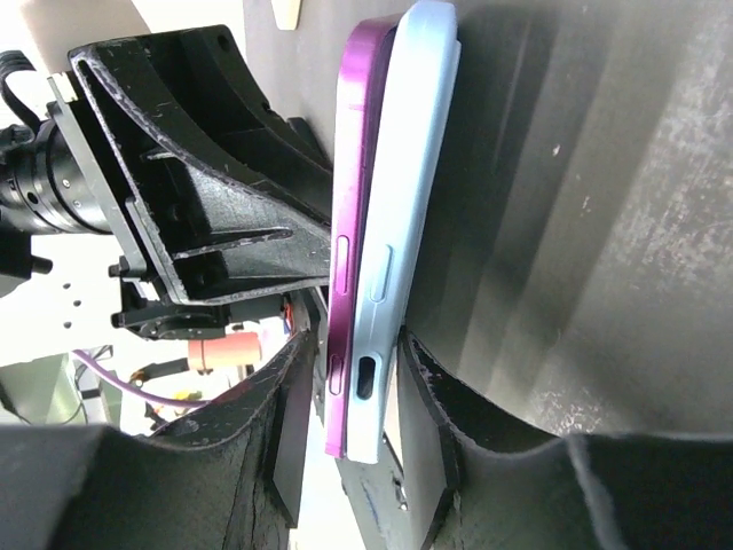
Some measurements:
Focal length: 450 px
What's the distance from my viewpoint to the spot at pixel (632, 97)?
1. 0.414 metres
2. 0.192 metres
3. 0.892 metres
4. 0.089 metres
4.
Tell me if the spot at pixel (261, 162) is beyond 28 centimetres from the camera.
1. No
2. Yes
1.
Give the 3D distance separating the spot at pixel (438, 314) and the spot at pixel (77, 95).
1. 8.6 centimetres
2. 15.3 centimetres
2.
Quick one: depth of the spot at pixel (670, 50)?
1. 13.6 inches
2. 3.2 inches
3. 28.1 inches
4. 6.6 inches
2.
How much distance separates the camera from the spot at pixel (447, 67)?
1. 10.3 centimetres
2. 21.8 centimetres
1.
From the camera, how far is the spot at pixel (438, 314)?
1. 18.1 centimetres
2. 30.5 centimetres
1.
